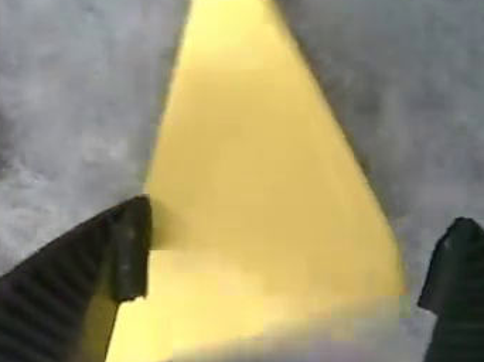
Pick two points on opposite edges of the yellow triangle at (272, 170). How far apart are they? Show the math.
Actual size ~ 3.8 cm
Opposite edges: (156, 145), (370, 192)
Apparent size = sqrt((370 - 156)**2 + (192 - 145)**2) = 219 px
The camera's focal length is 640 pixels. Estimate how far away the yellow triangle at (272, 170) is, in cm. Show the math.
Distance = focal length * actual size / apparent size = 640 * 3.8 / 219 = 11.1 cm
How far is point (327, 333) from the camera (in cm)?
13.1
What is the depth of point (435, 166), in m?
0.116
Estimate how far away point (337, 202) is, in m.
0.112
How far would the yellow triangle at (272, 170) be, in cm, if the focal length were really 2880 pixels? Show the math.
Distance = focal length * actual size / apparent size = 2880 * 3.8 / 219 = 50.0 cm
